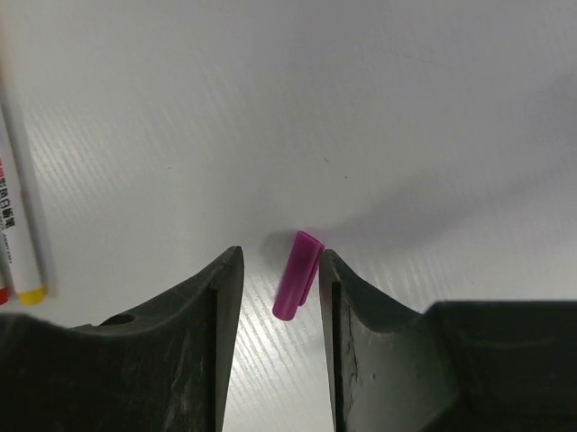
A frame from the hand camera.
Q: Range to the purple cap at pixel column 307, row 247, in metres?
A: 0.156 metres
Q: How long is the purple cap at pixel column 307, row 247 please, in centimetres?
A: 4.1 centimetres
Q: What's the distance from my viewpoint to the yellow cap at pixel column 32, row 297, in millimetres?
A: 163 millimetres
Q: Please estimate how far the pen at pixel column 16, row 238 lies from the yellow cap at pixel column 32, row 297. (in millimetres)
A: 28 millimetres
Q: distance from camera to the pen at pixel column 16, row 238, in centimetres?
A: 16.0 centimetres
